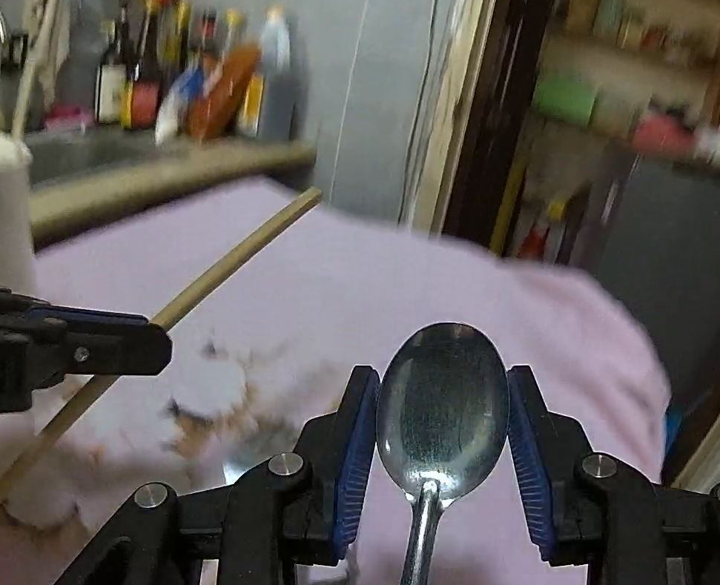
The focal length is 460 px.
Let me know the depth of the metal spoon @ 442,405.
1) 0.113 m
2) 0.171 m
1)
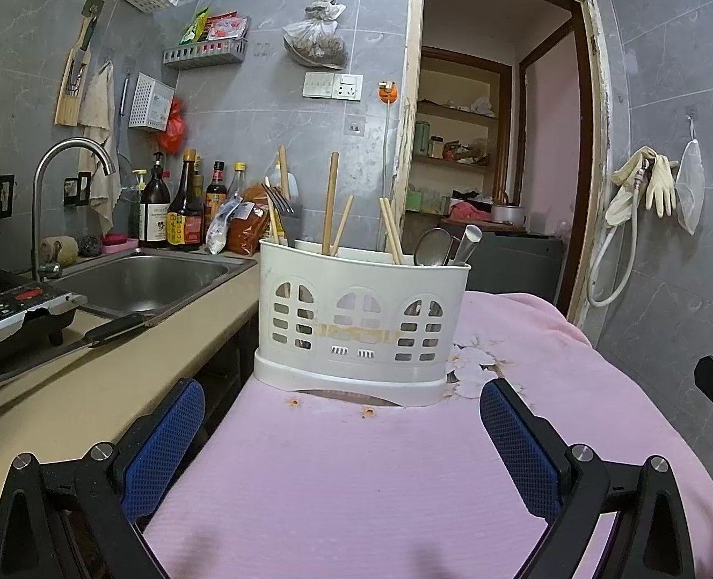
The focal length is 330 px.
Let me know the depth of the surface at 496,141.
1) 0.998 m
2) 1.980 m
2)
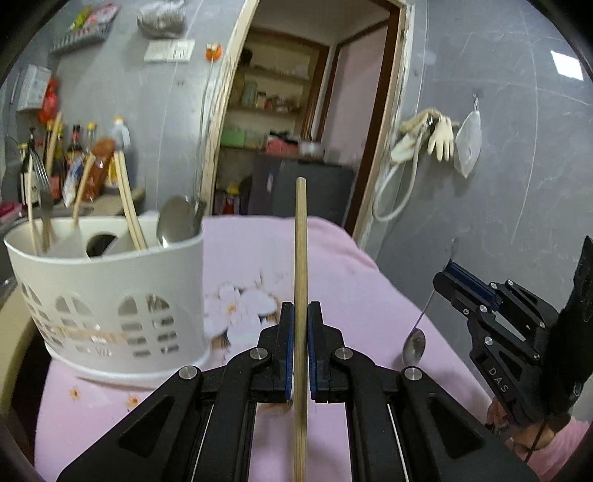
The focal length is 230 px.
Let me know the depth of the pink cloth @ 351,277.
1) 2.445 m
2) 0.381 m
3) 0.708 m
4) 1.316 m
2)
